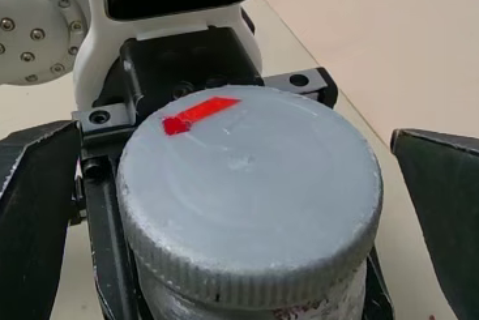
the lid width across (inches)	1.6
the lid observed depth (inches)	3.3
